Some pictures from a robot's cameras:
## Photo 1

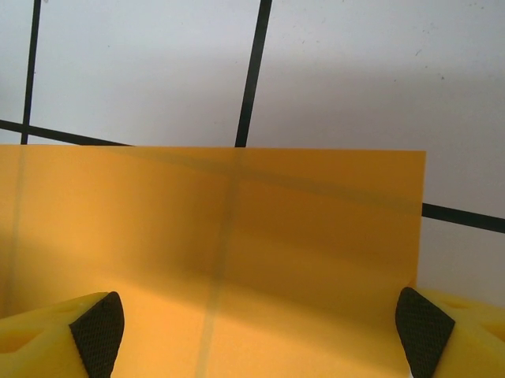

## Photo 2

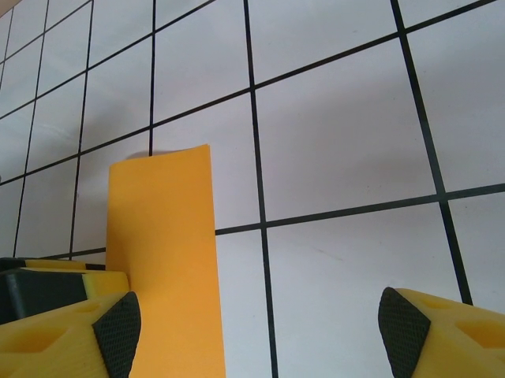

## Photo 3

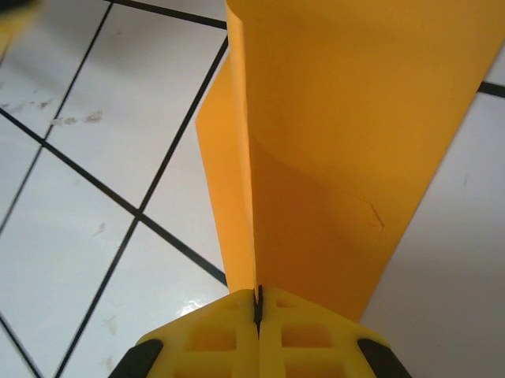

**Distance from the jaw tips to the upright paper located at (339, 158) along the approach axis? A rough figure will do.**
4 cm

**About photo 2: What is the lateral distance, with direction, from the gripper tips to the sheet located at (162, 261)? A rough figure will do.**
7 cm to the left

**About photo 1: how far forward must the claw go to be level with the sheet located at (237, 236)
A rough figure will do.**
2 cm

